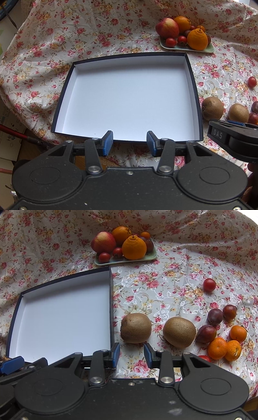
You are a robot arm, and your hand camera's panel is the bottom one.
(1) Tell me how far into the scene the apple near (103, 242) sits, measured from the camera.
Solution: 11.1 inches
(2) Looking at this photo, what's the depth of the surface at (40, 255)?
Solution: 11.4 inches
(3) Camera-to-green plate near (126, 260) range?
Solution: 12.2 inches
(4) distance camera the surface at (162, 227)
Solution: 12.2 inches
